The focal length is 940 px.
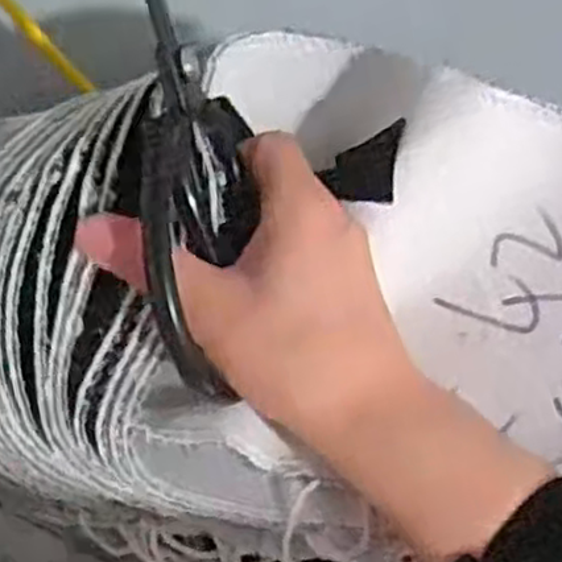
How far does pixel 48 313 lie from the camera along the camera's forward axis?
0.339 meters

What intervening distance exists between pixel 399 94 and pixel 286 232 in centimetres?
9.1

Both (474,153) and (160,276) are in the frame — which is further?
(474,153)

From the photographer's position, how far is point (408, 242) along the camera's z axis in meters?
0.376

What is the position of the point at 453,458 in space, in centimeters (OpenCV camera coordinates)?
(5.2, 5.3, 28.3)

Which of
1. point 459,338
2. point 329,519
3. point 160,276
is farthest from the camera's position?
point 459,338

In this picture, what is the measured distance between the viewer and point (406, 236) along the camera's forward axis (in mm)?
375

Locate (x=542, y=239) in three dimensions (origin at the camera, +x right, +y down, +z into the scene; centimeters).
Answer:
(10.1, -1.6, 36.4)

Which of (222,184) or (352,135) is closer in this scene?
(222,184)

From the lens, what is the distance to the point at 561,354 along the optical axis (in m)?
0.358

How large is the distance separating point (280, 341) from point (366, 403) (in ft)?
0.116

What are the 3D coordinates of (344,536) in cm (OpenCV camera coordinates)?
(2.3, 9.2, 33.8)

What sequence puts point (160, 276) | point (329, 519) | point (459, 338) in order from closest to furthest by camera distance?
point (160, 276) < point (329, 519) < point (459, 338)

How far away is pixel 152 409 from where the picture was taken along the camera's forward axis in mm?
360

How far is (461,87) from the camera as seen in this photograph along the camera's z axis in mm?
343

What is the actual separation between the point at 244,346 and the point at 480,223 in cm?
11.5

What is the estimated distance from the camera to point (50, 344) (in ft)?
1.109

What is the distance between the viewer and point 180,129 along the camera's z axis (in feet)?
1.075

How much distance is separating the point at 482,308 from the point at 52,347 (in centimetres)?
16.8

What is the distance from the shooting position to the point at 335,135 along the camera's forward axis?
400 millimetres

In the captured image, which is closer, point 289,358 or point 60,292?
point 289,358

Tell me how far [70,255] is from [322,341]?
0.100 metres

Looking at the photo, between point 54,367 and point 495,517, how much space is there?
162 millimetres
